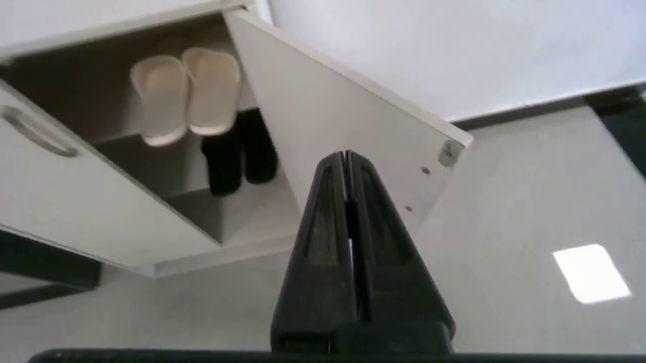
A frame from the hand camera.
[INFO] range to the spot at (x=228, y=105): 0.526 metres.
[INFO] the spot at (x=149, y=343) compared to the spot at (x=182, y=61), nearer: The spot at (x=182, y=61).
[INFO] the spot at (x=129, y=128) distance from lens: 0.553 metres.
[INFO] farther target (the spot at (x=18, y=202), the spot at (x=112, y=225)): The spot at (x=112, y=225).
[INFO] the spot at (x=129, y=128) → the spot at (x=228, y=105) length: 0.180 metres.
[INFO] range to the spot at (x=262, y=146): 0.742 metres.
